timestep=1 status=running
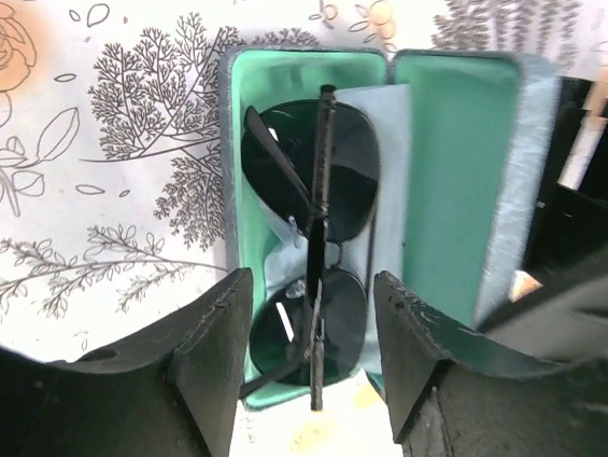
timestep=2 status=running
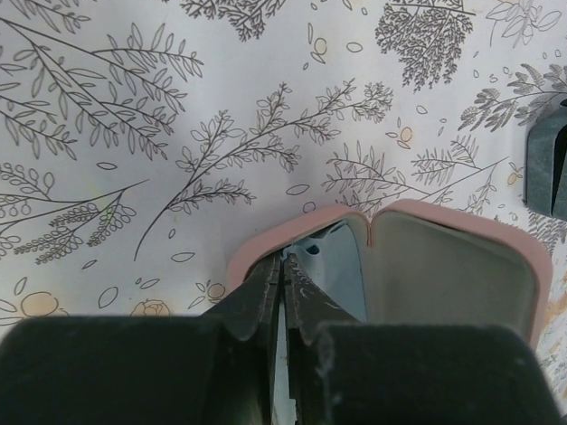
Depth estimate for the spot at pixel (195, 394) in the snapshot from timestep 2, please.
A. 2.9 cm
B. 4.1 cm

A. 2.9 cm

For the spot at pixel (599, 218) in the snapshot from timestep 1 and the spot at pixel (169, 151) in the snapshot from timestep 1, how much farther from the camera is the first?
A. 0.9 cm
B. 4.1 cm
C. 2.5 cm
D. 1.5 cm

C. 2.5 cm

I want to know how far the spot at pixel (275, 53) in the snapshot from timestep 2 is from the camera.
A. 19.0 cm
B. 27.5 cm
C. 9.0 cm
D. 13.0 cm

D. 13.0 cm

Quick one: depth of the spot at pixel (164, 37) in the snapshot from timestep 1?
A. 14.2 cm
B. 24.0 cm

A. 14.2 cm

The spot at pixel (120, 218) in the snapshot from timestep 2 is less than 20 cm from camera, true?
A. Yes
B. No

A. Yes

